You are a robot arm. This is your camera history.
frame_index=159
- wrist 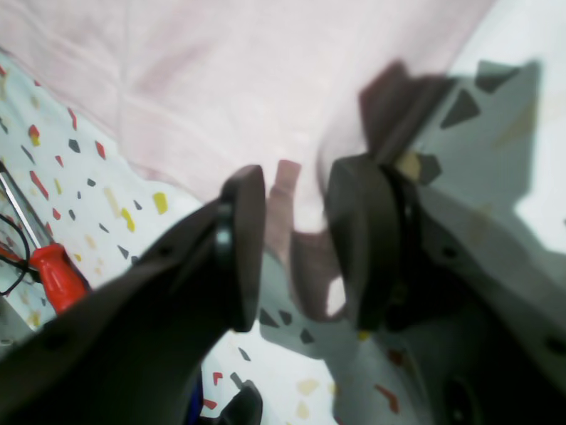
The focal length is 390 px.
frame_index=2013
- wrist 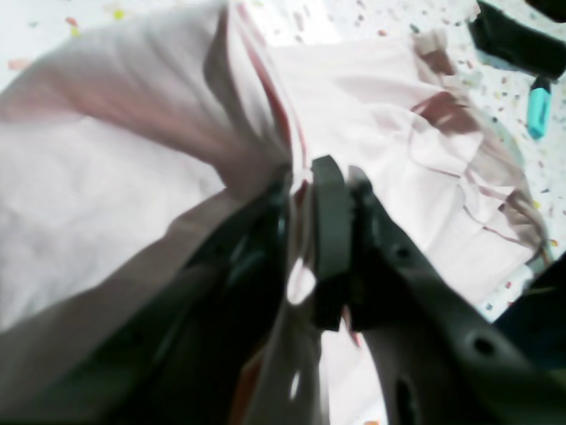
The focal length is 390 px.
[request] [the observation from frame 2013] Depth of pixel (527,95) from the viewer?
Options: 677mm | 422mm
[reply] 422mm
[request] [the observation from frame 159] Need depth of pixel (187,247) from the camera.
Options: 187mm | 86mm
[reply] 86mm
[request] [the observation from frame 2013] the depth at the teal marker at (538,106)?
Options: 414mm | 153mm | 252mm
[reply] 414mm
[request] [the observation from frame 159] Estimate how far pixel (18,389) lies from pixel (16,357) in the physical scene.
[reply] 8mm.
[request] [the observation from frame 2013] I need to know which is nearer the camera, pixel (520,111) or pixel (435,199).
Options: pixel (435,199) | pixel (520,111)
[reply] pixel (435,199)
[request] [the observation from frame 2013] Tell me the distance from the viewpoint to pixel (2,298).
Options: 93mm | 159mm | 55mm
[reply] 159mm
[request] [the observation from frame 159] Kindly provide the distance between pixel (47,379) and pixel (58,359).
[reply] 4mm.
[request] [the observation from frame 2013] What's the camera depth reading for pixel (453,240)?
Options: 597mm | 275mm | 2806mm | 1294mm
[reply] 275mm
